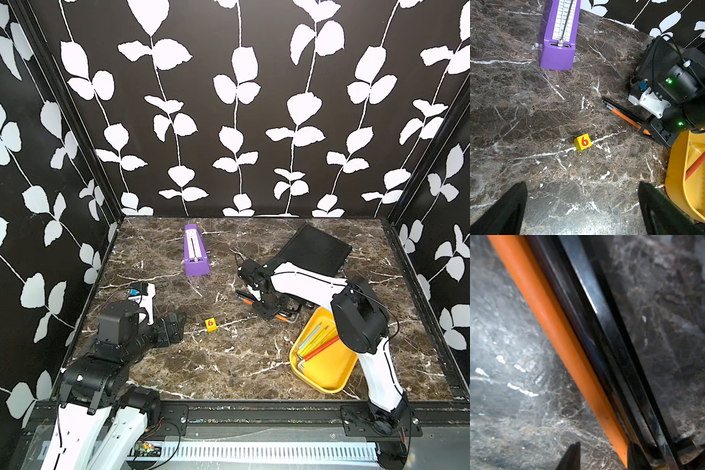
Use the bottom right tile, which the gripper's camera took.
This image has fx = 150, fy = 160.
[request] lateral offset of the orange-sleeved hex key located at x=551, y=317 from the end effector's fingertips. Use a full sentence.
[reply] The off-center distance of the orange-sleeved hex key located at x=551, y=317 from the gripper centerline is 2.2 centimeters left.
